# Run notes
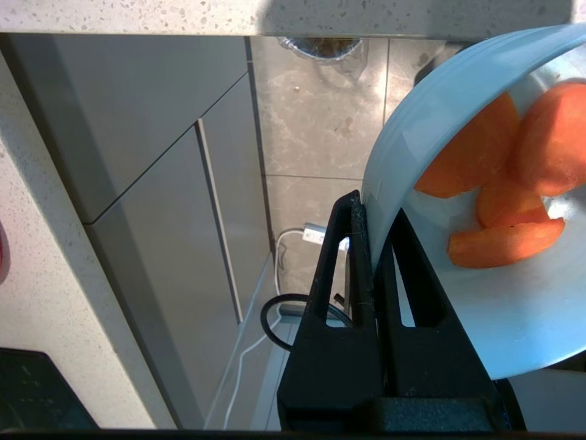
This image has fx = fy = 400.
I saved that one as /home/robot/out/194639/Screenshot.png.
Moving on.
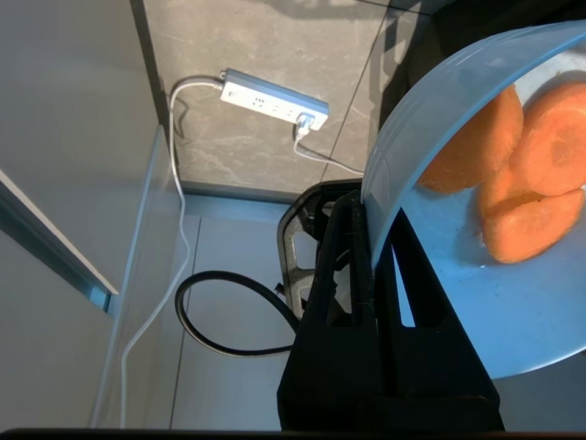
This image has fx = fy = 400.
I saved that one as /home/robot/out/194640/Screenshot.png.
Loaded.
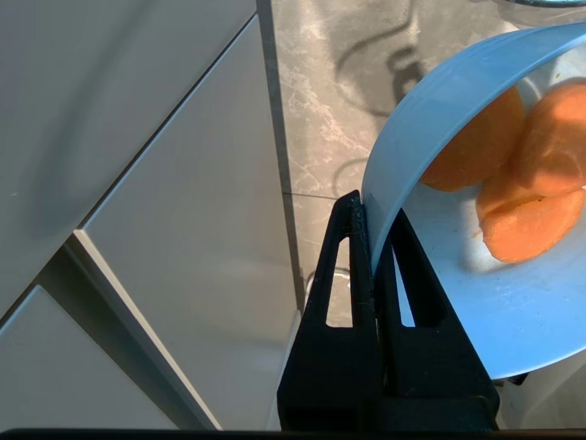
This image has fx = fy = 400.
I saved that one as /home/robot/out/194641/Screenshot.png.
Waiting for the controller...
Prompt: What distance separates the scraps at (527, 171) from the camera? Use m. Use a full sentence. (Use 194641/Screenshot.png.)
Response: The scraps at (527, 171) appear at a camera distance of 0.123 m.

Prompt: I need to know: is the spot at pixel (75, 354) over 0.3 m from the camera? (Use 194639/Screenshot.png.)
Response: Yes

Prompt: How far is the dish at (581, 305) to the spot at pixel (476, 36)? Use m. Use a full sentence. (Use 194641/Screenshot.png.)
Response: The vector from the dish at (581, 305) to the spot at pixel (476, 36) has a length of 0.466 m.

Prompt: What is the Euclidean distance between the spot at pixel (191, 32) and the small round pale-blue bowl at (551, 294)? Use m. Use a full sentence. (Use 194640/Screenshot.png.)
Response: The distance from the spot at pixel (191, 32) to the small round pale-blue bowl at (551, 294) is 0.685 m.

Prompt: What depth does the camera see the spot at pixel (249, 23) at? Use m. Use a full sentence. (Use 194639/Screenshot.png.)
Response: Seen from the camera, the spot at pixel (249, 23) lies at a depth of 0.270 m.

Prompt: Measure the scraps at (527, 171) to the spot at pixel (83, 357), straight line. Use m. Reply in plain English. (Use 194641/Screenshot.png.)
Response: Straight-line distance, the scraps at (527, 171) to the spot at pixel (83, 357): 0.244 m.

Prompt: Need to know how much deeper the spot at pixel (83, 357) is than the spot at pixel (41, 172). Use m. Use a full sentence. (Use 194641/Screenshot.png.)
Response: The distance from the camera to the spot at pixel (83, 357) minus the distance to the spot at pixel (41, 172) comes out to 0.036 m.

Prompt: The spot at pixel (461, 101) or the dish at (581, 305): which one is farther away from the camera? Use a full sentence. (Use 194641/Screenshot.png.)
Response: Out of the spot at pixel (461, 101) and the dish at (581, 305), the one further from the camera is the dish at (581, 305).

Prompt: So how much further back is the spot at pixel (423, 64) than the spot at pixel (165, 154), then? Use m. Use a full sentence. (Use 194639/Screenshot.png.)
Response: With the spot at pixel (165, 154) set to zero depth, the spot at pixel (423, 64) sits at 0.362 m.

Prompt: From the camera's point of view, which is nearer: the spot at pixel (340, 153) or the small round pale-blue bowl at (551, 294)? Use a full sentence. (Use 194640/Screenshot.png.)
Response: Looking at the spot at pixel (340, 153) and the small round pale-blue bowl at (551, 294), the camera sits closer to the small round pale-blue bowl at (551, 294).

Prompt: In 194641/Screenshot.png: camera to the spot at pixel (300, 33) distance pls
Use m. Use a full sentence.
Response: The camera is separated from the spot at pixel (300, 33) by 0.550 m.

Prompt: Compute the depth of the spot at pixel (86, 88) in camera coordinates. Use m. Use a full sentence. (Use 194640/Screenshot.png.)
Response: By my estimate, the spot at pixel (86, 88) is 0.422 m from the camera.

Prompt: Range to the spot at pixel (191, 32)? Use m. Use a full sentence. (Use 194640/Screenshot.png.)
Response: The spot at pixel (191, 32) appears at a camera distance of 0.675 m.

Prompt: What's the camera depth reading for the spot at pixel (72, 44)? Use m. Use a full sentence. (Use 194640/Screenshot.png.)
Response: In camera coordinates, the spot at pixel (72, 44) has a depth of 0.384 m.

